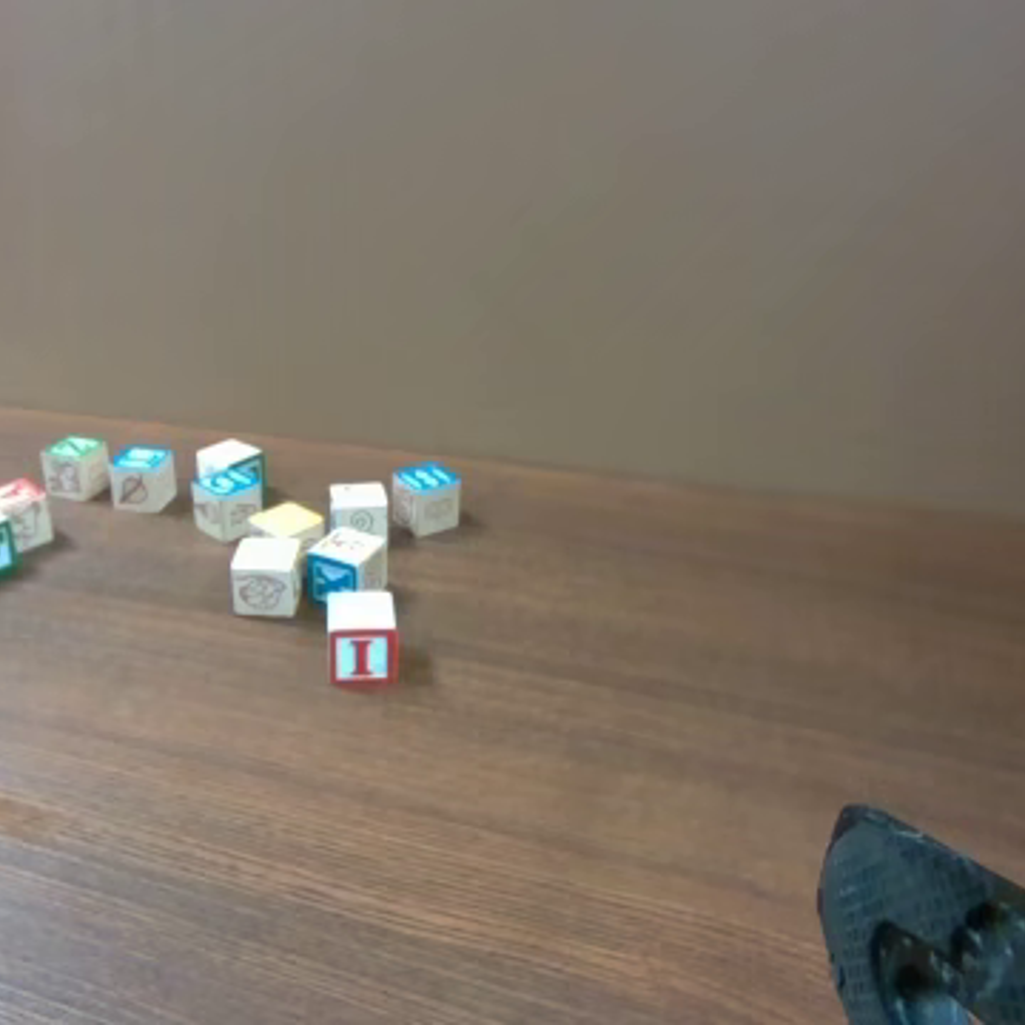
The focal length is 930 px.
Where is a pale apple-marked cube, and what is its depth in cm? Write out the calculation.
Pixel: (269, 556)
Edges: (267, 539), (267, 616)
Span in the image = 616 - 539 = 77 px
Actual span ~ 3.8 cm
Distance = focal length * actual span / span in the image = 930 * 3.8 / 77 = 45.9 cm
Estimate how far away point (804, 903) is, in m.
0.304
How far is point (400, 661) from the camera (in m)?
0.427
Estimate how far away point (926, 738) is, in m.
0.378
